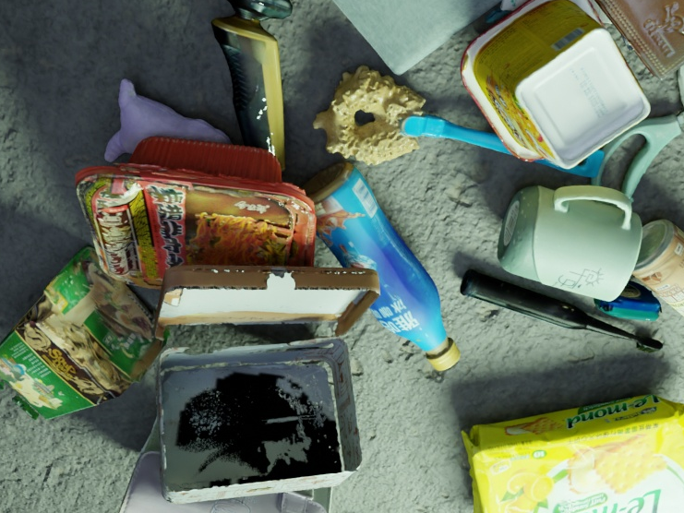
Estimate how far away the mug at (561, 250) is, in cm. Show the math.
Edge pixels: (498, 240), (642, 240)
Actual size parallel to the image plane ≈ 12.6 cm
Apparent size = 642 - 498 = 144 px
Focal length ≈ 850 px
Distance = focal length * actual size / apparent size = 850 * 12.6 / 144 = 74.4 cm
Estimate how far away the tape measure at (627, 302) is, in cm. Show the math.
Edge pixels: (594, 300), (660, 313)
Actual size parallel to the image plane ≈ 6.3 cm
Apparent size = sqrt((660 - 594)^2 + (313 - 300)^2) = 67 px
Distance = focal length * actual size / apparent size = 850 * 6.3 / 67 = 79.9 cm
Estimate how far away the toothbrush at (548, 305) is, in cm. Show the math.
Edge pixels: (462, 280), (662, 346)
Actual size parallel to the image plane ≈ 20.4 cm
Apparent size = sqrt((662 - 462)^2 + (346 - 280)^2) = 211 px
Distance = focal length * actual size / apparent size = 850 * 20.4 / 211 = 82.2 cm
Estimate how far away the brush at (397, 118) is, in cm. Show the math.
Edge pixels: (339, 82), (597, 175)
Actual size parallel to the image plane ≈ 23.5 cm
Apparent size = sqrt((597 - 339)^2 + (175 - 82)^2) = 274 px
Distance = focal length * actual size / apparent size = 850 * 23.5 / 274 = 72.9 cm
